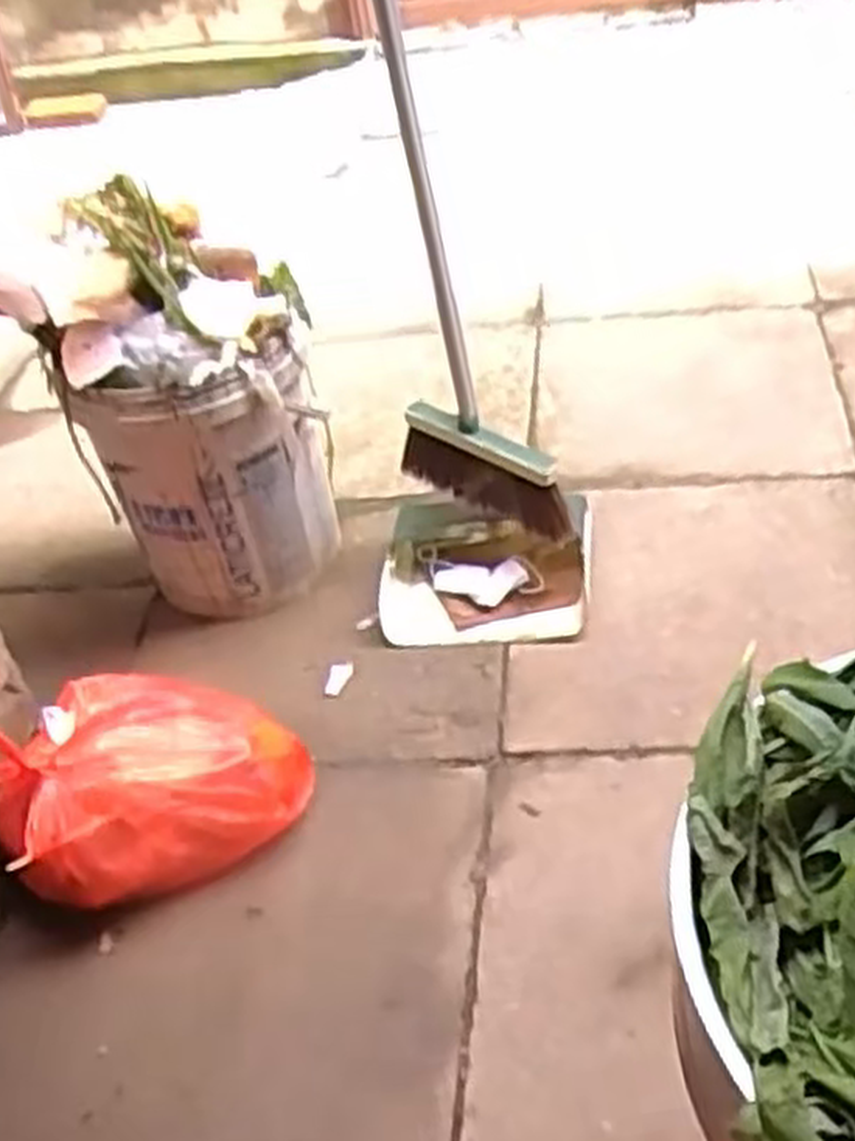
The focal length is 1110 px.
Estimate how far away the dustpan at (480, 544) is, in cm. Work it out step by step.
Edges: (381, 568), (594, 568)
True size ≈ 28.1 cm
Apparent size = 594 − 381 = 213 px
Depth = focal length × true size / apparent size = 1110 × 28.1 / 213 = 146.4 cm
